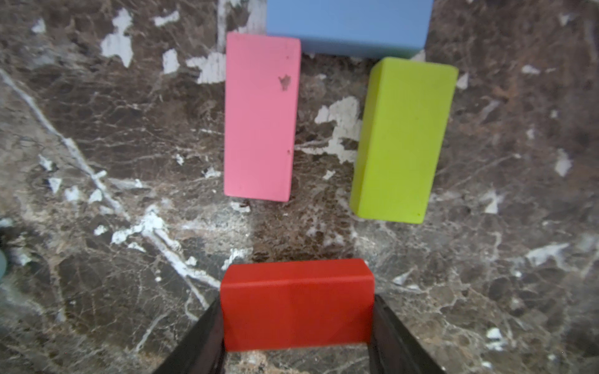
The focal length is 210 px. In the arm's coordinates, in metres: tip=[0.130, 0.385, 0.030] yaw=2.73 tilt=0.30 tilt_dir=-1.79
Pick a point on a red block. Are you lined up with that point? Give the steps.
Red block: at (298, 304)
Going straight down, the gripper lands at: (298, 307)
Gap right in the image ≈ 0.000 m
Gap up in the image ≈ 0.007 m
Image right, in the arm's axes = (cos(yaw), sin(yaw)) = (cos(2.73), sin(2.73)) = (-0.916, 0.400)
Image up, in the arm's axes = (-sin(yaw), cos(yaw)) = (-0.400, -0.916)
Move = gap right × image right + gap up × image up = 0.000 × (-0.916, 0.400) + 0.007 × (-0.400, -0.916) = (-0.003, -0.006) m
New position = tip + move = (0.130, 0.385) + (-0.003, -0.006) = (0.127, 0.379) m
Distance to move = √((-0.003)² + (-0.006)²) = 0.007 m
Lined up (within 0.02 m)? 0.007 < 0.02, so yes
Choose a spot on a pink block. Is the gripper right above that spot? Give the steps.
Pink block: at (263, 59)
Going straight down, the gripper lands at: (298, 307)
Gap right in the image ≈ -0.014 m
Gap up in the image ≈ 0.097 m
Image right, in the arm's axes = (cos(yaw), sin(yaw)) = (cos(2.73), sin(2.73)) = (-0.916, 0.400)
Image up, in the arm's axes = (-sin(yaw), cos(yaw)) = (-0.400, -0.916)
Move = gap right × image right + gap up × image up = -0.014 × (-0.916, 0.400) + 0.097 × (-0.400, -0.916) = (-0.026, -0.094) m
New position = tip + move = (0.130, 0.385) + (-0.026, -0.094) = (0.104, 0.291) m
Distance to move = √((-0.026)² + (-0.094)²) = 0.098 m
Lined up (within 0.02 m)? 0.098 ≥ 0.02, so no
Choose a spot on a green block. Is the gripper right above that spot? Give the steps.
Green block: at (410, 87)
Going straight down, the gripper lands at: (298, 307)
Gap right in the image ≈ 0.042 m
Gap up in the image ≈ 0.088 m
Image right, in the arm's axes = (cos(yaw), sin(yaw)) = (cos(2.73), sin(2.73)) = (-0.916, 0.400)
Image up, in the arm's axes = (-sin(yaw), cos(yaw)) = (-0.400, -0.916)
Move = gap right × image right + gap up × image up = 0.042 × (-0.916, 0.400) + 0.088 × (-0.400, -0.916) = (-0.074, -0.064) m
New position = tip + move = (0.130, 0.385) + (-0.074, -0.064) = (0.056, 0.321) m
Distance to move = √((-0.074)² + (-0.064)²) = 0.098 m
Lined up (within 0.02 m)? 0.098 ≥ 0.02, so no
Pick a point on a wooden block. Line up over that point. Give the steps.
Wooden block: at (375, 29)
Going straight down, the gripper lands at: (298, 307)
Gap right in the image ≈ 0.028 m
Gap up in the image ≈ 0.107 m
Image right, in the arm's axes = (cos(yaw), sin(yaw)) = (cos(2.73), sin(2.73)) = (-0.916, 0.400)
Image up, in the arm's axes = (-sin(yaw), cos(yaw)) = (-0.400, -0.916)
Move = gap right × image right + gap up × image up = 0.028 × (-0.916, 0.400) + 0.107 × (-0.400, -0.916) = (-0.068, -0.087) m
New position = tip + move = (0.130, 0.385) + (-0.068, -0.087) = (0.062, 0.298) m
Distance to move = √((-0.068)² + (-0.087)²) = 0.110 m
Already lined up (within 0.02 m)? 0.110 ≥ 0.02, so no
